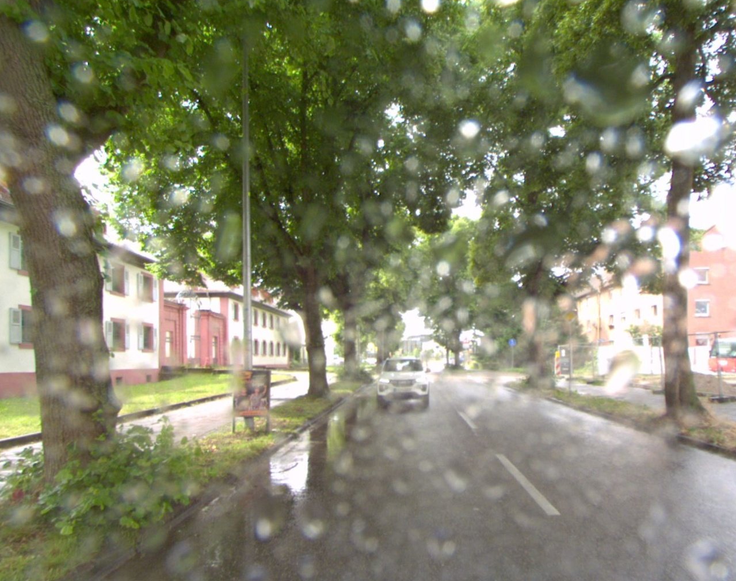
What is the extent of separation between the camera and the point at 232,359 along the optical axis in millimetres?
45660

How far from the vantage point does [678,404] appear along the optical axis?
382 inches

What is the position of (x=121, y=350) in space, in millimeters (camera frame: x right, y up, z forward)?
(-12878, -3254, 28649)

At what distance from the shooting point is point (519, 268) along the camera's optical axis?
67.1 ft

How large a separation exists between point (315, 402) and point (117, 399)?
6.51 meters

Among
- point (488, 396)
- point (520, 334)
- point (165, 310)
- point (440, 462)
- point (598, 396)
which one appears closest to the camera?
point (440, 462)

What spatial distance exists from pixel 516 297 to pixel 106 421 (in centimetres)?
1802

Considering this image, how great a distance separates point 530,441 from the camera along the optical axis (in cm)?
937

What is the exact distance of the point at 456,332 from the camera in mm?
59558

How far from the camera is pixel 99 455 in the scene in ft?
15.0

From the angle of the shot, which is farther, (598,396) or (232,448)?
(598,396)

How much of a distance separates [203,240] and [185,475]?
17935mm

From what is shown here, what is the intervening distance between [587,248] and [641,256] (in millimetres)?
2020

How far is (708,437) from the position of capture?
8.55m

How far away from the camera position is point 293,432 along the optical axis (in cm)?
1064

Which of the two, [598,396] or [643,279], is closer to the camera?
[598,396]

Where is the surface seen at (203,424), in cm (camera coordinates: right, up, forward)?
(-367, -308, 1193)

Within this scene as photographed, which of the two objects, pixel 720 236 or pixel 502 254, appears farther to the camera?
pixel 720 236

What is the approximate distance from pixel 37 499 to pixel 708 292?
49.2 metres

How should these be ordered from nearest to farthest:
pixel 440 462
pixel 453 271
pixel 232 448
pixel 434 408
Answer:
1. pixel 440 462
2. pixel 232 448
3. pixel 434 408
4. pixel 453 271

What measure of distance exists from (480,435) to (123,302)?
80.2ft

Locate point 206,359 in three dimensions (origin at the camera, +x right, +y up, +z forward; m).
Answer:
(-12.25, -5.49, 41.18)

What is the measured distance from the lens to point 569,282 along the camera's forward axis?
71.3 feet
